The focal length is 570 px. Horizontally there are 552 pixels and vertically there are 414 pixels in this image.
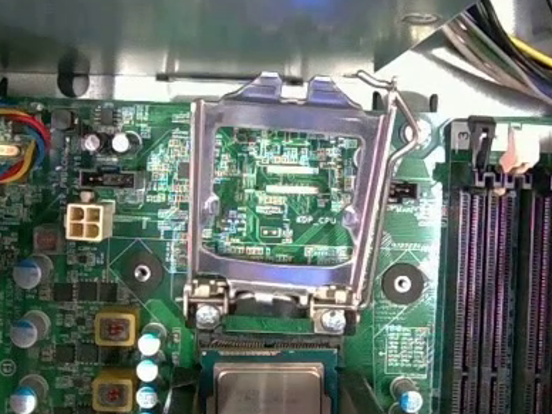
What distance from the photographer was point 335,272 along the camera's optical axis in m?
0.16

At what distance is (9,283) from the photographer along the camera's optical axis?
16.2 centimetres

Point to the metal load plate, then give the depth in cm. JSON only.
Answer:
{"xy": [275, 275], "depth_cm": 16.0}

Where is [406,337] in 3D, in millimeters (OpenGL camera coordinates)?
(38, -38, -170)

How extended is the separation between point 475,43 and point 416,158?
0.117ft

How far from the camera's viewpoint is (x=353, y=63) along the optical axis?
0.14 metres

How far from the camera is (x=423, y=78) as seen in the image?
0.17 m

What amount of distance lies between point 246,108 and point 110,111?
4.9 centimetres

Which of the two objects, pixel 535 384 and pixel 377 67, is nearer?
pixel 377 67

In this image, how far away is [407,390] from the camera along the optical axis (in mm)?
168

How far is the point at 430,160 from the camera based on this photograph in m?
0.17

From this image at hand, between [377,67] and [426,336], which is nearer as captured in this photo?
[377,67]

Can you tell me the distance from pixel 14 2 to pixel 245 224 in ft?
0.30

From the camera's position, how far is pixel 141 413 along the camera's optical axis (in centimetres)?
15.9

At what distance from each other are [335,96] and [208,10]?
46 mm

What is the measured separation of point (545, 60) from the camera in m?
0.16

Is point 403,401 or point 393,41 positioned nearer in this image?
point 393,41

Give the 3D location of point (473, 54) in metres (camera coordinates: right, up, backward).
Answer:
(0.055, 0.043, -0.160)
